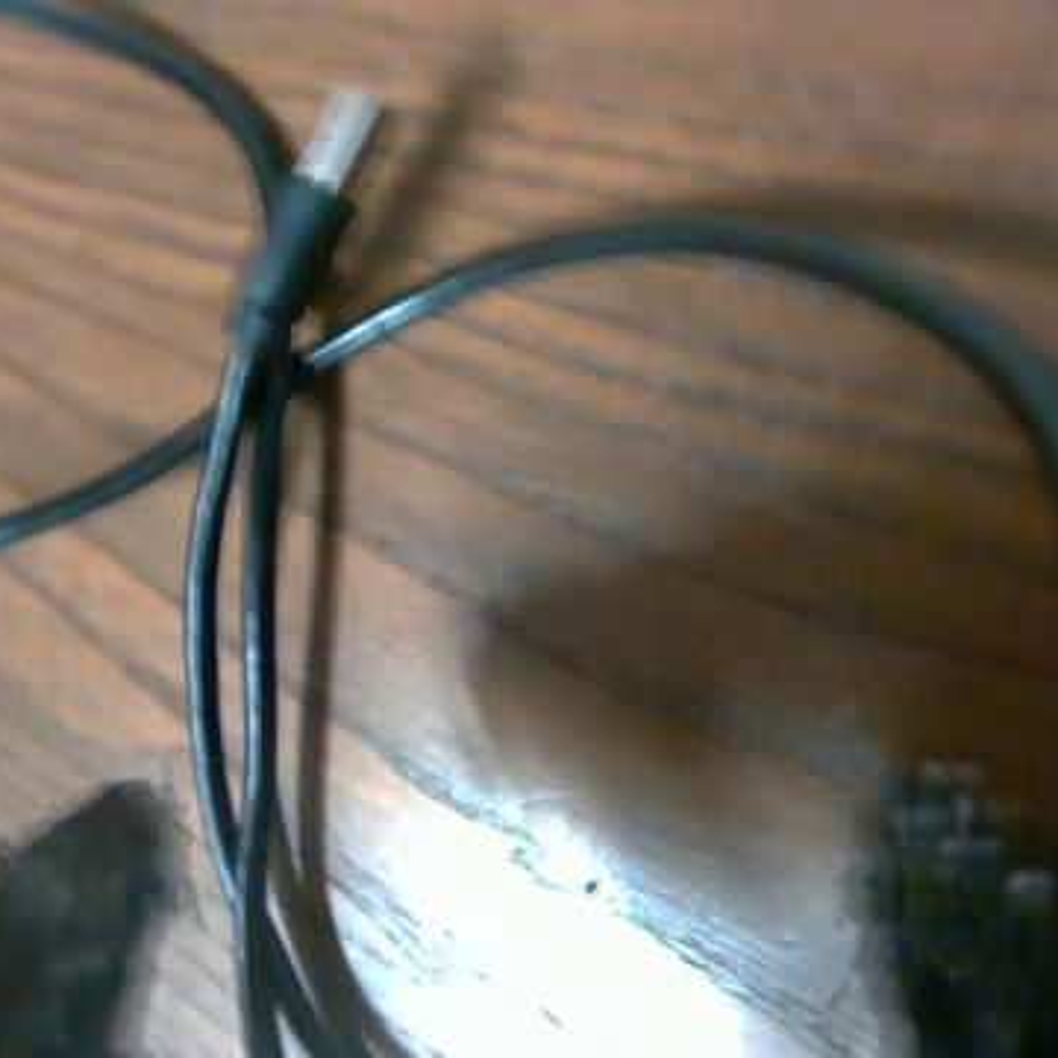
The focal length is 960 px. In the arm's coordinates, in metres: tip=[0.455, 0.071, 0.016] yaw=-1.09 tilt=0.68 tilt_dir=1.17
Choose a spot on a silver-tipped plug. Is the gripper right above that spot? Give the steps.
Silver-tipped plug: at (336, 151)
Spot straight below the gripper: (587, 823)
Error right in the image ≈ -0.036 m
Error up in the image ≈ 0.091 m
Image right, in the arm's axes = (cos(yaw), sin(yaw)) = (cos(-1.09), sin(-1.09)) = (0.462, -0.887)
Image up, in the arm's axes = (-sin(yaw), cos(yaw)) = (0.887, 0.462)
Move = error right × image right + error up × image up = -0.036 × (0.462, -0.887) + 0.091 × (0.887, 0.462) = (0.064, 0.074) m
Target = tip + move = (0.455, 0.071) + (0.064, 0.074) = (0.519, 0.145) m
Length of the move = √(0.064² + 0.074²) = 0.098 m
Lined up (within 0.02 m)? 0.098 ≥ 0.02, so no
